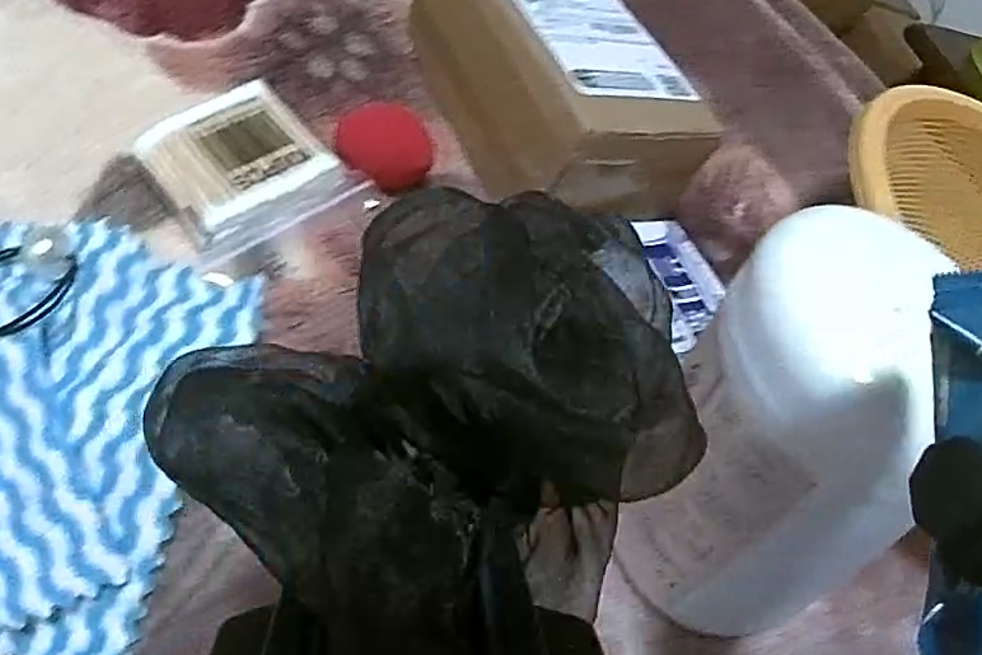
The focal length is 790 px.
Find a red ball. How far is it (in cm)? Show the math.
Location: (383, 144)
Endpoints: (347, 166), (428, 128)
Size in pixels = √((428 − 347)² + (166 − 128)²) = 89 px
Real size ≈ 4.0 cm
Distance from the camera = focal length × real size ÷ size in pixels = 790 × 4.0 ÷ 89 = 35.5 cm
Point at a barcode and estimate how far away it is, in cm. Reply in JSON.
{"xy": [249, 163], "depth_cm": 32.9}
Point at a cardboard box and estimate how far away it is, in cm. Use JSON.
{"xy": [548, 68], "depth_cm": 33.2}
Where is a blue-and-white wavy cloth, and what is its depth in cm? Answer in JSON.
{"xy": [52, 436], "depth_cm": 26.5}
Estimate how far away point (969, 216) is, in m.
0.39
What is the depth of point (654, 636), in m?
0.28
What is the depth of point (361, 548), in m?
0.09
